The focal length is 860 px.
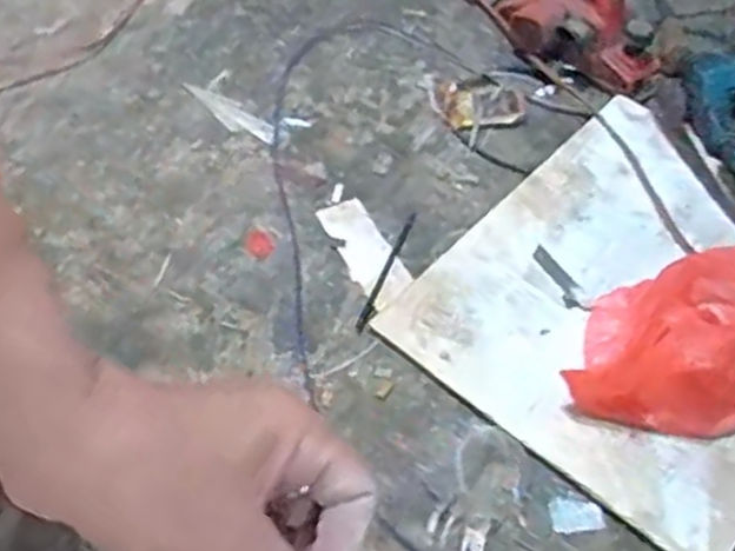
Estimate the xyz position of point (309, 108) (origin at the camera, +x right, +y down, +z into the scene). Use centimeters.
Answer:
(-8.2, -23.4, 120.8)

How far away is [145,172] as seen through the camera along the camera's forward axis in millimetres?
1140

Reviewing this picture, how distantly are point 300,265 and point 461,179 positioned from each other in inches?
9.53

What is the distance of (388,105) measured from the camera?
47.68 inches

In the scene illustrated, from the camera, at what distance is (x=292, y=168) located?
1.144m

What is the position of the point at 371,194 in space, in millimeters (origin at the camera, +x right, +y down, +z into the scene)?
(5, -105, 1120)

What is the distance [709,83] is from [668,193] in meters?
0.213

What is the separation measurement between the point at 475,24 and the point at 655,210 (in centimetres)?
44.0

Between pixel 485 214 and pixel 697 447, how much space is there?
14.56 inches

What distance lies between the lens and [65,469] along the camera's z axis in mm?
263

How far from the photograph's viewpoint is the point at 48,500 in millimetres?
270

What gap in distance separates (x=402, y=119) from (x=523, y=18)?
0.252 metres

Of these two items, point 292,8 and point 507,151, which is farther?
point 292,8

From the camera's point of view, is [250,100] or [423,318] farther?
[250,100]

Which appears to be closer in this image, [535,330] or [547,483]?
[547,483]

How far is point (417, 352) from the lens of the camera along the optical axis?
3.099 ft

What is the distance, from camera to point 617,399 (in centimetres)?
89.3

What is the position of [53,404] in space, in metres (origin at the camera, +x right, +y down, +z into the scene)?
(-0.095, 0.039, 0.262)

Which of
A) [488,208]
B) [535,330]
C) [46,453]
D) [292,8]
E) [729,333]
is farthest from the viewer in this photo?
[292,8]

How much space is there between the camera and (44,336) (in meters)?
0.263

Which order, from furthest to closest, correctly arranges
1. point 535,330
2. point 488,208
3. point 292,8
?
point 292,8 > point 488,208 > point 535,330

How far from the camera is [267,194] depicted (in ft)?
3.634

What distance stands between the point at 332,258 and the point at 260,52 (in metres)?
0.400
